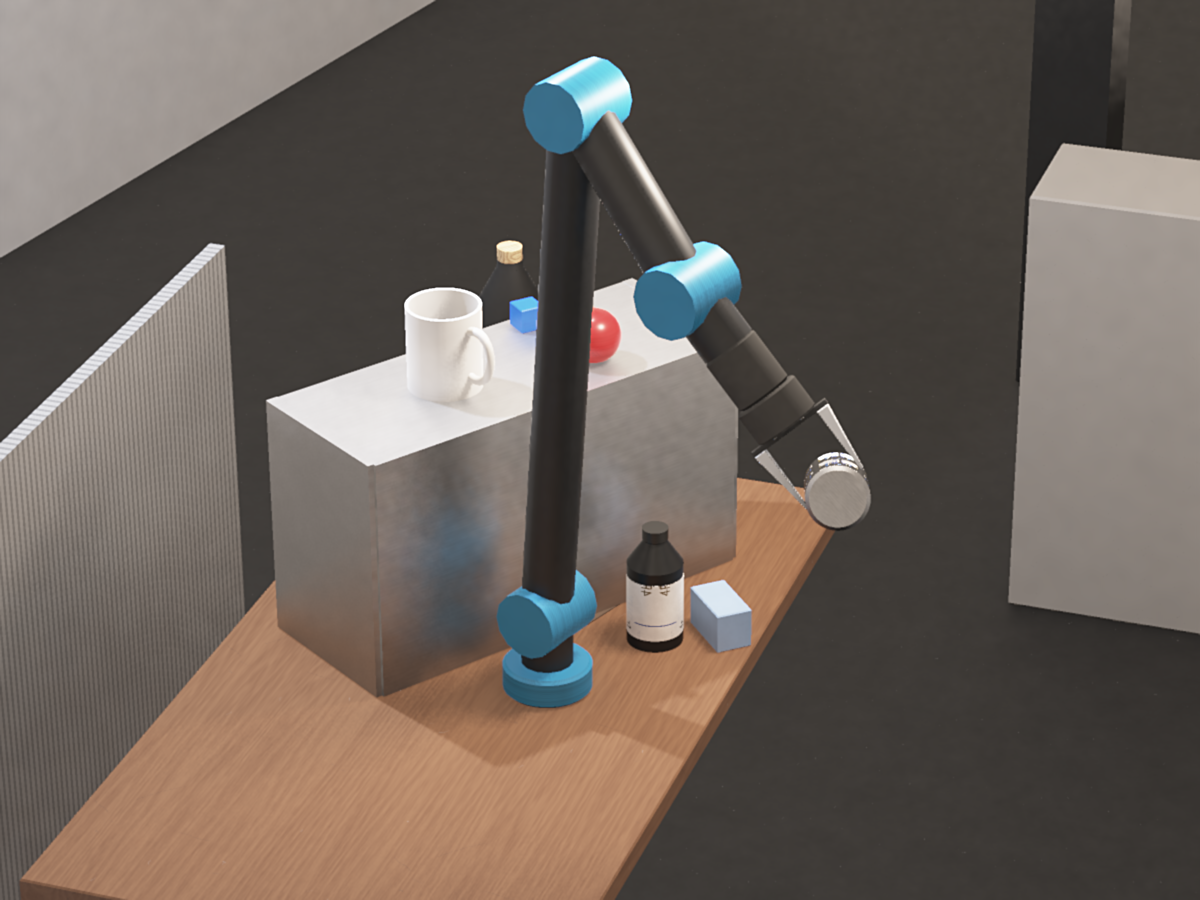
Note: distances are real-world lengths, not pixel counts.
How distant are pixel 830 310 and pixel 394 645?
10.505ft

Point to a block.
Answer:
(720, 616)

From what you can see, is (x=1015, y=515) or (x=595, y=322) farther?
(x=1015, y=515)

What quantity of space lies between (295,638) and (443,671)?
18.8 centimetres

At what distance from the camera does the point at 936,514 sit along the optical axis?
6523 millimetres

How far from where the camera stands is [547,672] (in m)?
4.156

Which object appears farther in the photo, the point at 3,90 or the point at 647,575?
the point at 3,90

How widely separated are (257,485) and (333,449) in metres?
2.557

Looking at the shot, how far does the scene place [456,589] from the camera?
4.187 metres

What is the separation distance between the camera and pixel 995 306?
726.5 cm

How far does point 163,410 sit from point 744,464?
2.199 m

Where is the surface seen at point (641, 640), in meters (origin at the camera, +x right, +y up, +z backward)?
(0.047, -0.216, -4.260)

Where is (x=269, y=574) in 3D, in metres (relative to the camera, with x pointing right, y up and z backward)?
(-0.557, -0.210, -6.346)

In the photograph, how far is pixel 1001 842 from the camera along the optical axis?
5.616 metres

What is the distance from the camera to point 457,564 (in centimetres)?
417.4

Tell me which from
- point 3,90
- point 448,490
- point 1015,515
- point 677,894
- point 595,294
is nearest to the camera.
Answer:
point 448,490

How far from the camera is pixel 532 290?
4.508m

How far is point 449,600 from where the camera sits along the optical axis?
4.186m
